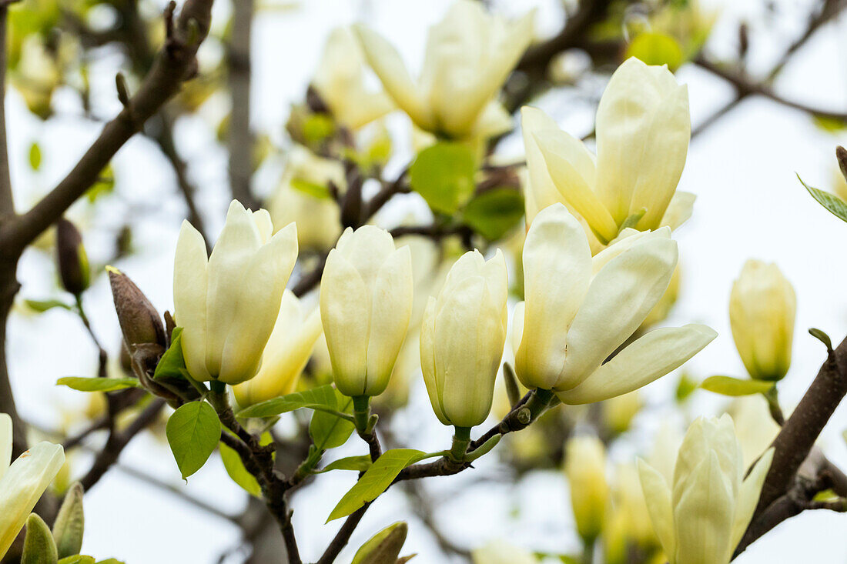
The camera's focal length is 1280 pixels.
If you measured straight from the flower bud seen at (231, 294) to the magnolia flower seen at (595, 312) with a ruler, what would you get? Approximately 12.9 centimeters.
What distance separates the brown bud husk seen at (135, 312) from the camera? Estimated at 46.8 centimeters.
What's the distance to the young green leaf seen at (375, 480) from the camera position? Looks like 45.8 centimeters.
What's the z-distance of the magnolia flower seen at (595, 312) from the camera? The magnolia flower seen at (595, 312) sits about 44.8 centimeters away.
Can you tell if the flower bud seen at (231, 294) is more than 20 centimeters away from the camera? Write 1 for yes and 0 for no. 1
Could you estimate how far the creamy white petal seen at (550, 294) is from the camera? I'd estimate 45.1 centimeters.
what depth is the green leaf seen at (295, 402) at Somewhere near 47.6 centimeters.
